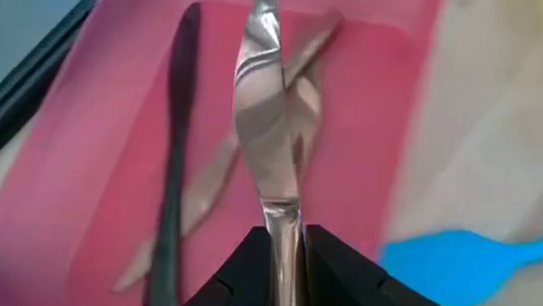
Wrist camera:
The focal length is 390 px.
[request] At what distance from the camera does pixel (527, 242) appear? In centimetres, please. Just the number.
[reply] 20.2
[request] At what distance from the camera does pixel (496, 184) appear? In centimetres, please. Just the number.
[reply] 21.5
[request] At what distance from the camera does pixel (148, 163) appear? In centimetres, please. Just the number.
[reply] 25.2
